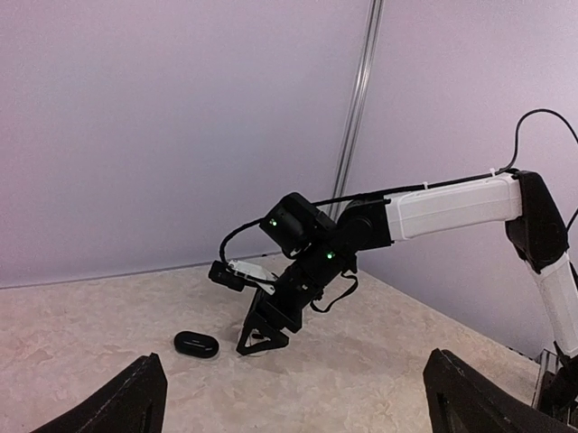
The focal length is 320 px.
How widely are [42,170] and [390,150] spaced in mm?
843

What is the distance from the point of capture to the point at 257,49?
0.65 metres

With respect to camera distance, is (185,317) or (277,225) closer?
(277,225)

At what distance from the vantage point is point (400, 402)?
15.56 inches

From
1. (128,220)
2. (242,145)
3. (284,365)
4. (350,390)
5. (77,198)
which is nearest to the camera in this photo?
(350,390)

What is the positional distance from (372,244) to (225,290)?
353 mm

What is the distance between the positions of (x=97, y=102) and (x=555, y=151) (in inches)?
37.36

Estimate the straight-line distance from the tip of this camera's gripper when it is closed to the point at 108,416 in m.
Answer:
0.06

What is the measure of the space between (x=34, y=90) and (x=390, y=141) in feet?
2.81

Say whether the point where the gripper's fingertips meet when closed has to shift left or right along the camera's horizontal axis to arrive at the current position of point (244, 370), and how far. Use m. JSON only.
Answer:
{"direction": "left", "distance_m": 0.066}

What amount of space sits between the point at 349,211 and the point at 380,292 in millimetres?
432

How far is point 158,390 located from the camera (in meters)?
0.09

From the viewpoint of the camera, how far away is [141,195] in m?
0.59

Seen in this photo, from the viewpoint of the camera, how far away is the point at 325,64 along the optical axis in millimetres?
795

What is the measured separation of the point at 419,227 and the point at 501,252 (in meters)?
0.46

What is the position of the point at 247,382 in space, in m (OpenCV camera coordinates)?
(-0.059, 0.227, 0.394)

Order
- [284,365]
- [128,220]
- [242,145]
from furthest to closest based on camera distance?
[242,145] → [128,220] → [284,365]

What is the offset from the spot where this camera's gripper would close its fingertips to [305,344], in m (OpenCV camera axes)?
(0.025, 0.163, 0.413)

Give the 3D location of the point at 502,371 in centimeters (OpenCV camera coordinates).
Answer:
(41.9, 30.4, 47.9)

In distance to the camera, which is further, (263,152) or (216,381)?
(263,152)

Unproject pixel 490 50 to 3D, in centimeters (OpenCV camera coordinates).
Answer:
(50.8, -42.0, 61.9)

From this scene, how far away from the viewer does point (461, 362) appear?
78 millimetres

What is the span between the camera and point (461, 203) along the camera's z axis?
1.132 ft

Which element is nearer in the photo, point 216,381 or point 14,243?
point 216,381

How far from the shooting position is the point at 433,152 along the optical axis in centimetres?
77.1

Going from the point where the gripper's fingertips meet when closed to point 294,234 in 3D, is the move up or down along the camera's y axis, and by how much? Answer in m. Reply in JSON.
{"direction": "up", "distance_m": 0.029}

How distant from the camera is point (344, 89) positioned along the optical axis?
2.879 ft
